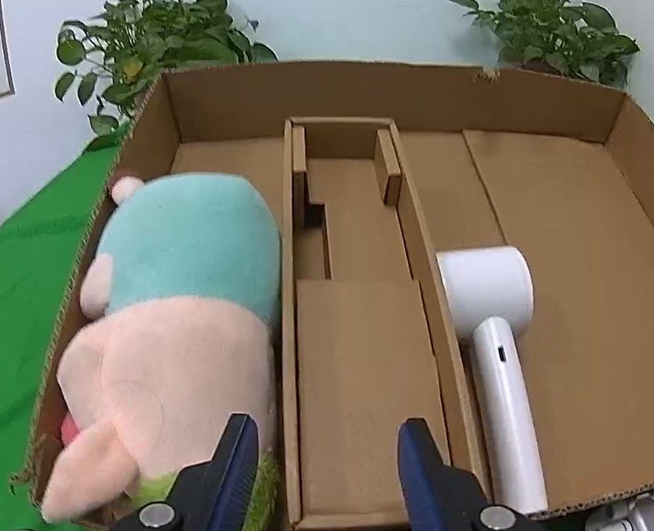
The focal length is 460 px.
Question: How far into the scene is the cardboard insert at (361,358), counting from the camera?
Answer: 23.0 centimeters

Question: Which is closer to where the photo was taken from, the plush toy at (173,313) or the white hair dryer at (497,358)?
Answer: The plush toy

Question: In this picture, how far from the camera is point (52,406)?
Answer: 18.0 centimeters

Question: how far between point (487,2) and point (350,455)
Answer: 123.1 centimeters

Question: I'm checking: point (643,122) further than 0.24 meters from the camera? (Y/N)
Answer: Y

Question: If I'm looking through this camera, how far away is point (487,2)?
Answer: 103.5 centimeters

